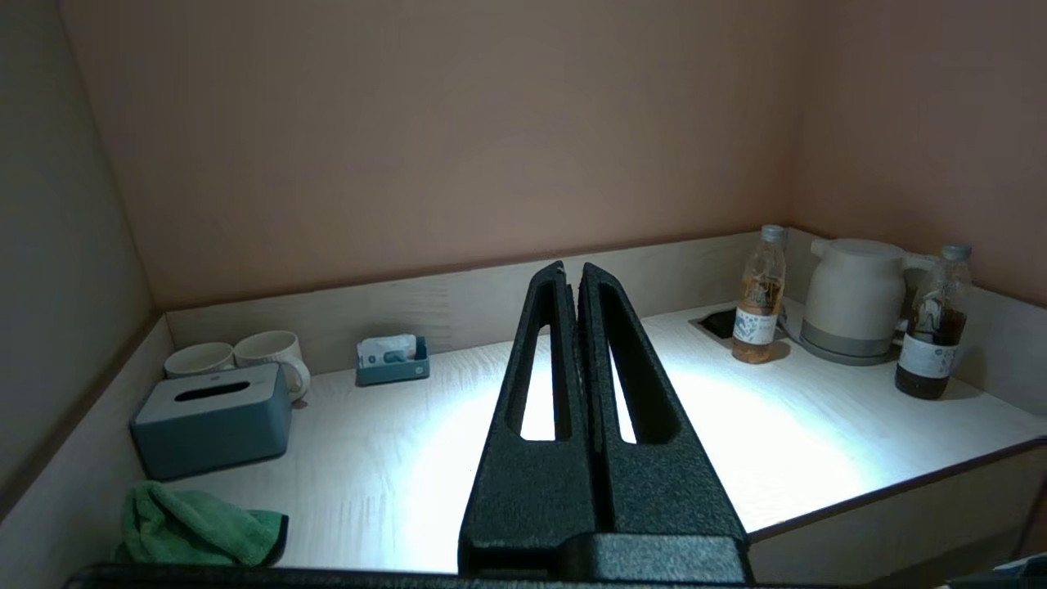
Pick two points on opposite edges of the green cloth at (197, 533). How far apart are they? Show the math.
Physical span ≈ 14.3 cm
Edges: (122, 518), (272, 548)
Apparent span = √((272 − 122)² + (548 − 518)²) = 153 px
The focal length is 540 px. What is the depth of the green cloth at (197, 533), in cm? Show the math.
Depth = focal length × physical span / apparent span = 540 × 14.3 / 153 = 50.5 cm
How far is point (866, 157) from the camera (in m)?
0.96
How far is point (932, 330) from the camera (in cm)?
74.6
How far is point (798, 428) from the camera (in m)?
0.73
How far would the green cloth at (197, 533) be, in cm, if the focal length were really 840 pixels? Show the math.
Depth = focal length × physical span / apparent span = 840 × 14.3 / 153 = 78.5 cm
